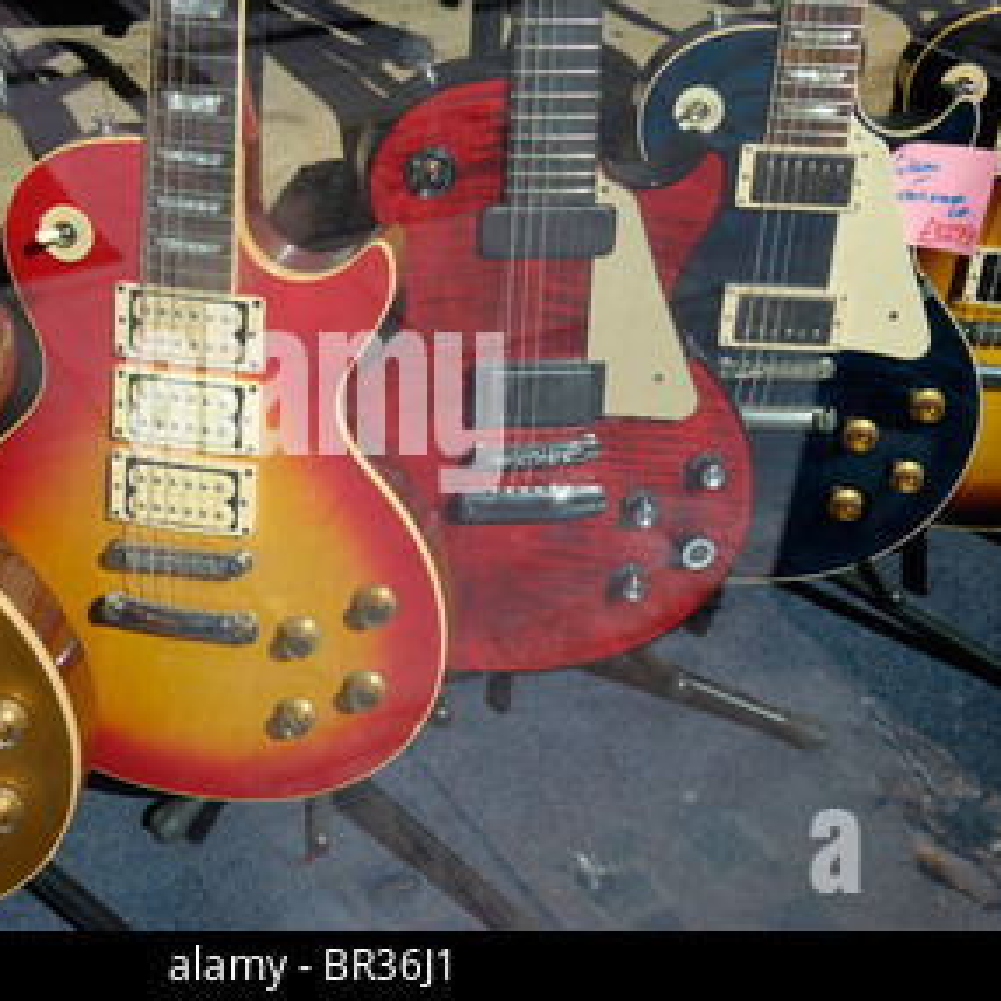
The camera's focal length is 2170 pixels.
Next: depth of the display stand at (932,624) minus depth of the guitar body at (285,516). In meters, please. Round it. around 0.3 meters
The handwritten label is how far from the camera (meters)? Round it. around 1.6 meters
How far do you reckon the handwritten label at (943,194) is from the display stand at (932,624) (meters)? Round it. around 0.4 meters
